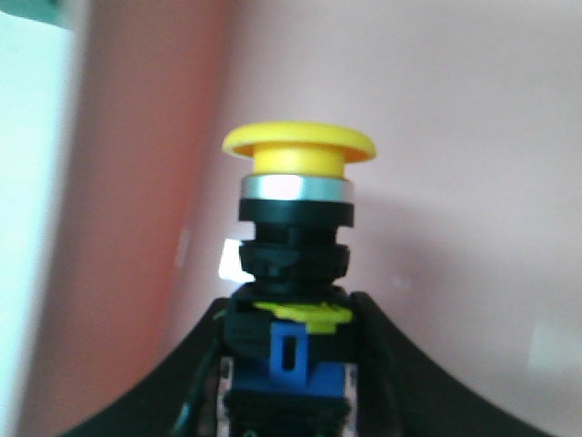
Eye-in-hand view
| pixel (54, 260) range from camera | 0.13 metres |
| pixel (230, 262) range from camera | 0.21 metres |
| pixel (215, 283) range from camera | 0.21 metres |
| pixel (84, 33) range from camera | 0.13 metres |
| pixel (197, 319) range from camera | 0.21 metres |
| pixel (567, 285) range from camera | 0.21 metres |
